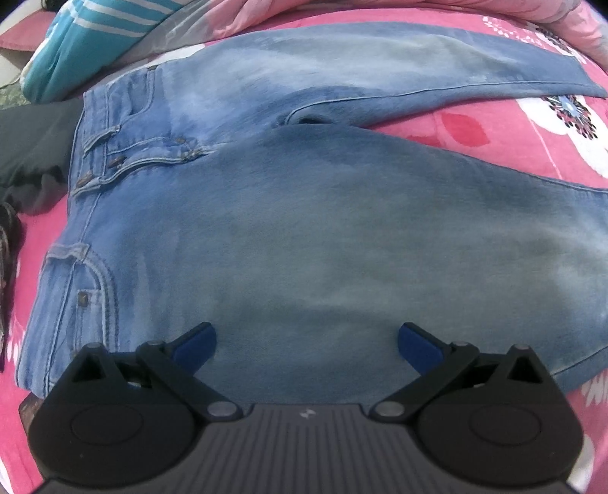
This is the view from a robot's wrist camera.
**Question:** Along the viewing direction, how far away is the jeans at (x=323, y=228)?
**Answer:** 0.153 metres

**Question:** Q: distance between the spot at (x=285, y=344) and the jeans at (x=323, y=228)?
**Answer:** 0.064 metres

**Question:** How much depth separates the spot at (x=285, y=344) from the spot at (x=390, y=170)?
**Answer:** 0.025 metres

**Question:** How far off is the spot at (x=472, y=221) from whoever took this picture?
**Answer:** 0.159 metres

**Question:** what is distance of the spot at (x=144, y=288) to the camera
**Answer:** 0.149 metres

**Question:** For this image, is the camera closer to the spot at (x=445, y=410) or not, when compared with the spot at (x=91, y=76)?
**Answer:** yes

